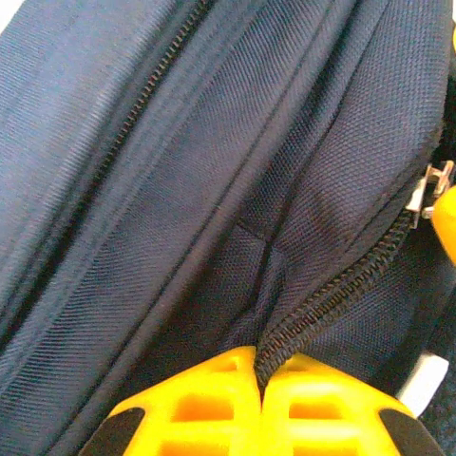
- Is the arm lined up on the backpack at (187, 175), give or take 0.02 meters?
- no
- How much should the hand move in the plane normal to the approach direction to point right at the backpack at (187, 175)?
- Shift 0.019 meters left and 0.042 meters up.
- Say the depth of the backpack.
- Its depth is about 0.096 meters.
